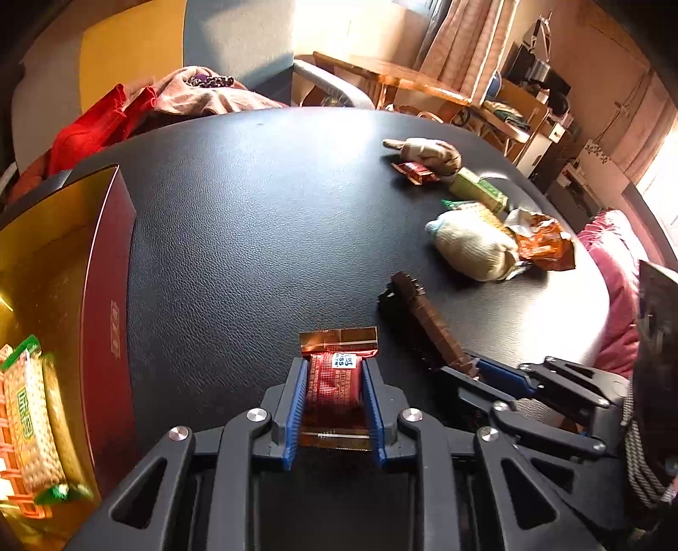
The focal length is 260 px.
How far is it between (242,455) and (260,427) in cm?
1.4

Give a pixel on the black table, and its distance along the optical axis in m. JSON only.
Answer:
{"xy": [254, 237], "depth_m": 0.192}

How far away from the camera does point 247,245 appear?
0.616 feet

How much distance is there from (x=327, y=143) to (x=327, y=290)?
0.219m

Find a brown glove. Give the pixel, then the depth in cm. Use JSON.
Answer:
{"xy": [428, 151], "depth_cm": 27.2}

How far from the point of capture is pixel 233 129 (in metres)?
0.284

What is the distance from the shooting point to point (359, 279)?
0.191 metres

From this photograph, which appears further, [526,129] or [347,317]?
[526,129]

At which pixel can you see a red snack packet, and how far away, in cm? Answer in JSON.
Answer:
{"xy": [335, 384], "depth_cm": 11.1}

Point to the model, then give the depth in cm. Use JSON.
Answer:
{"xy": [428, 324], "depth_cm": 14.8}

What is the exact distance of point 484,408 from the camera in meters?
0.106

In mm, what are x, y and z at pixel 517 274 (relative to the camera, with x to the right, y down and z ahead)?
(203, -24, 236)

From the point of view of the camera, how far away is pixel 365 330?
5.10 inches

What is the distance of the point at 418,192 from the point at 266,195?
0.168 meters

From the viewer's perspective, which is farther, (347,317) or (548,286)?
(548,286)

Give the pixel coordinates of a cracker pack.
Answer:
(30, 428)

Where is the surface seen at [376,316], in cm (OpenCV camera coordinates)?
(2.9, 1.4, 17.7)

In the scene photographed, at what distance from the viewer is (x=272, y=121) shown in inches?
12.20

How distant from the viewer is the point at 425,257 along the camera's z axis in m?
0.216

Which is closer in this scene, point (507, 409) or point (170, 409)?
point (507, 409)

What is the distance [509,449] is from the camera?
55mm

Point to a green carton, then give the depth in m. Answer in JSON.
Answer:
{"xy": [479, 191], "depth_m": 0.264}

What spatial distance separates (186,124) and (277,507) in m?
0.456
